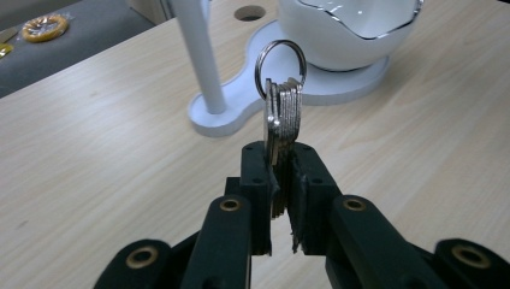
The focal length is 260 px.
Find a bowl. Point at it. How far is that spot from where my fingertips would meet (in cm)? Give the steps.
Where the fingertips would meet: at (277, 162), depth ≈ 11.4 cm
Bowl: at (348, 33), depth ≈ 21.6 cm
Ahead = object depth - fingertip depth = 21.6 - 11.4 = 10.2 cm
Right of the fingertips ≈ 6.8 cm
Down from the fingertips ≈ -10.0 cm
Total distance = √(ahead² + right² + down²) = √(10.2² + 6.8² + (-10.0)²) = 15.8 cm
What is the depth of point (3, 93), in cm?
120.4
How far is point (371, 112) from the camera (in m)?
0.263
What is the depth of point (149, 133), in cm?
26.8
